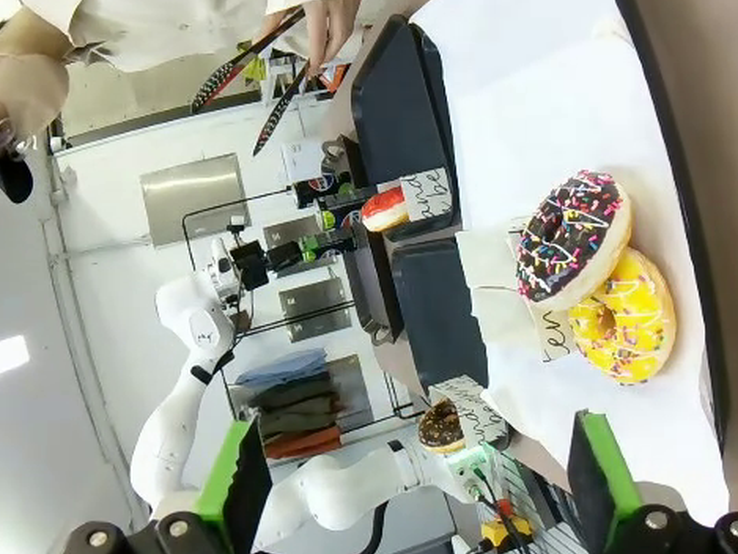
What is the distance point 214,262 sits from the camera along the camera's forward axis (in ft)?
3.484

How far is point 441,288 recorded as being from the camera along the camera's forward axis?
731mm

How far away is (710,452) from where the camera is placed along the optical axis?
0.287m

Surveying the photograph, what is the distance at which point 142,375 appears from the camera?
444.5 cm

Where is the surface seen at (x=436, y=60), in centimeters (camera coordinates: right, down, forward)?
(6.9, -22.8, 56.7)

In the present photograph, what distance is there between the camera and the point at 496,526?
1260 millimetres

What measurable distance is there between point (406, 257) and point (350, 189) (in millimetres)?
276

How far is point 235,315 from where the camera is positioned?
1.085 meters

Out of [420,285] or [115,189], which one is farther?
[115,189]

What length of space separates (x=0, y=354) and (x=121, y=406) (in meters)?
1.375

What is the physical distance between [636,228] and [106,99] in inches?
191.14

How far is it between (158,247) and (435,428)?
165.39 inches

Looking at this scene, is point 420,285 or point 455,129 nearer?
point 455,129

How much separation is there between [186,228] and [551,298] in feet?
14.774

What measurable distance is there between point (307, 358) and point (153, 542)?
15.153 ft

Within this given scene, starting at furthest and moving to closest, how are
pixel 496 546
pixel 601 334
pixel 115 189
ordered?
pixel 115 189 > pixel 496 546 > pixel 601 334

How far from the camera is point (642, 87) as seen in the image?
0.933 ft

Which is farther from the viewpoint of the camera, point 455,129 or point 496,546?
point 496,546

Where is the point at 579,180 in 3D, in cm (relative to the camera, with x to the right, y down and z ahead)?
(12.5, -5.8, 32.1)

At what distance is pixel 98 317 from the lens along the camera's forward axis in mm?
4349

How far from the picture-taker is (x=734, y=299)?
0.902ft

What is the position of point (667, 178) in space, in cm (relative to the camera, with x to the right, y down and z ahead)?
(16.7, -5.6, 28.6)

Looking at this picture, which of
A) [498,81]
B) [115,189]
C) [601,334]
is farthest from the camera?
[115,189]
